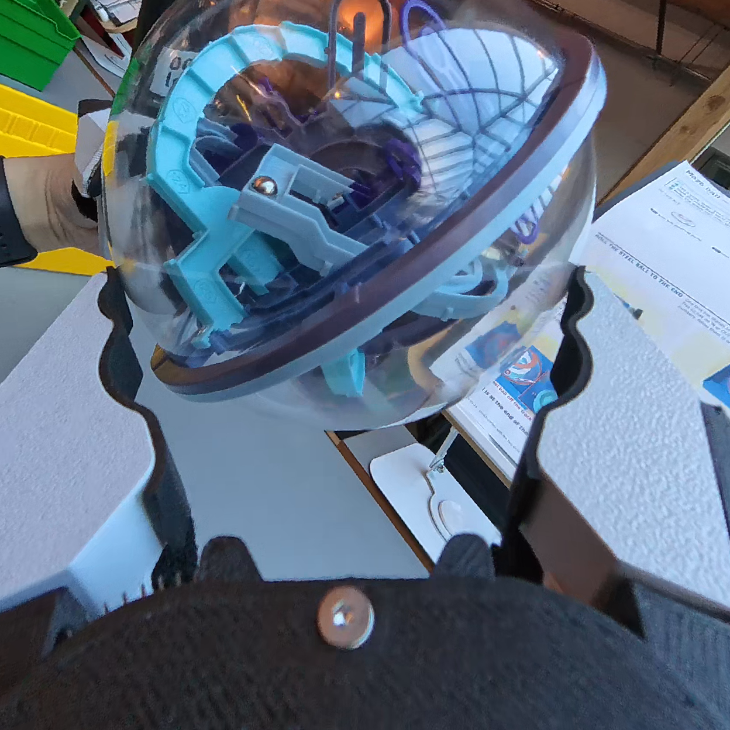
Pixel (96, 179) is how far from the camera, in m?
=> Looks like 0.144 m.
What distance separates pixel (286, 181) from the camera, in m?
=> That's 0.095 m.
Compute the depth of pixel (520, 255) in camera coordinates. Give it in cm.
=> 10.1 cm, roughly.
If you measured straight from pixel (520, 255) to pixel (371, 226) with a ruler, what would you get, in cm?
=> I'd say 3.4 cm.
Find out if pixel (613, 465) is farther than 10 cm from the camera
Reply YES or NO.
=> NO
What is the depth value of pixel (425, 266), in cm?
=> Estimated at 8.6 cm.
